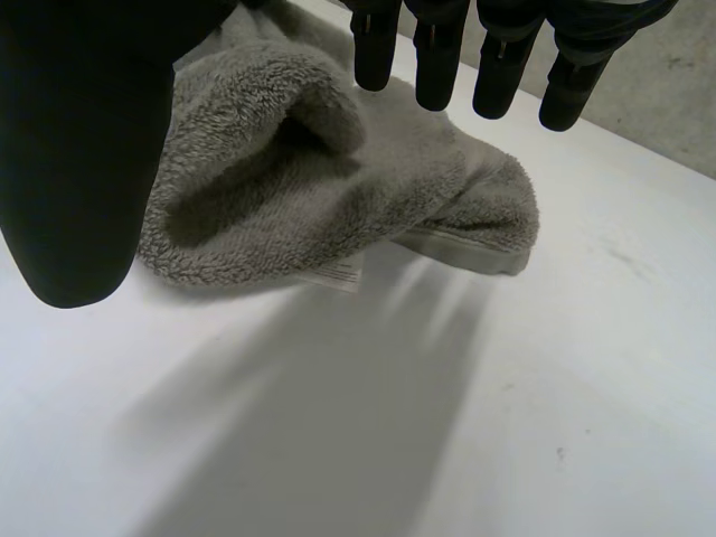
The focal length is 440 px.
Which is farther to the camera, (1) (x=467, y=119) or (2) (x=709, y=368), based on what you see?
(1) (x=467, y=119)

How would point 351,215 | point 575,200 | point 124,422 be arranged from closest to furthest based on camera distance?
point 124,422, point 351,215, point 575,200

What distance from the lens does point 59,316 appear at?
174 mm

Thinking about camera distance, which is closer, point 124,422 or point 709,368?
point 124,422

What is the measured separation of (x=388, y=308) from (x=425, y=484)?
87 mm

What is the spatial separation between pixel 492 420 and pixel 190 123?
0.588 ft

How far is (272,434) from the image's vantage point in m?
0.16

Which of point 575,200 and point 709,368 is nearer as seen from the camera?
point 709,368

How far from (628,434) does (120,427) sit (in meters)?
0.22

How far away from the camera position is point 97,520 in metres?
0.13

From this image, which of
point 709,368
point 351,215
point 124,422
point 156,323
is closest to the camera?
point 124,422

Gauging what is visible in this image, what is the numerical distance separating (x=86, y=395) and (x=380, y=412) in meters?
0.11

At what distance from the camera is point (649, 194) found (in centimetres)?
47.3

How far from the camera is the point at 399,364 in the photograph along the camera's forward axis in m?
0.20

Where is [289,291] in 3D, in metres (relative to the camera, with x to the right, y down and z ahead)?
(-0.032, 0.013, 0.215)

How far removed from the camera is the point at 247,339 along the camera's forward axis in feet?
0.62

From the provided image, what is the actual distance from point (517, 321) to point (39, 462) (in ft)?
0.73

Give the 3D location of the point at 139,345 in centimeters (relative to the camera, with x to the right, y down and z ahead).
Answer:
(-8.5, 3.2, 17.3)

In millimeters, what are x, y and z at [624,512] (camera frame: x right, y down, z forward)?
(110, 101, 178)

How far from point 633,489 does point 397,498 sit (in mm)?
109

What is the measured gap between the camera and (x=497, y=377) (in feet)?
0.70

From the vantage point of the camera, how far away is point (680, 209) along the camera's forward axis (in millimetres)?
465

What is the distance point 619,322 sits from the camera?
27.4 cm
